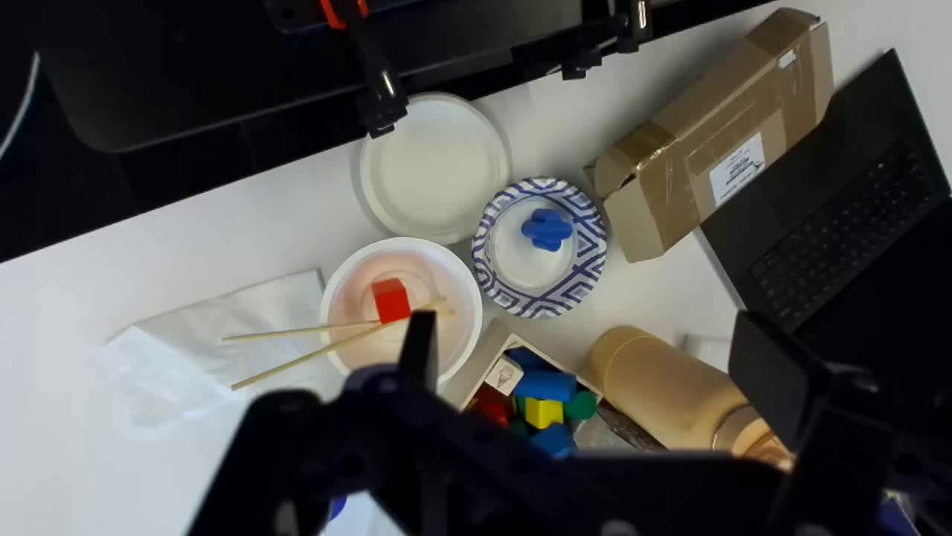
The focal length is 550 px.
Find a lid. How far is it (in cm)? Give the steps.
Location: (434, 166)
Edges: (381, 222), (489, 123)
Span in pixels = √((489 - 381)² + (222 - 123)²) = 147 px
Actual span ≈ 15.0 cm
Distance = focal length × actual span / span in pixels = 550 × 15.0 / 147 = 56.1 cm
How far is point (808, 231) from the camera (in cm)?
68.8
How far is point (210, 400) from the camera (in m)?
0.543
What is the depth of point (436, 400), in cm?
10.8
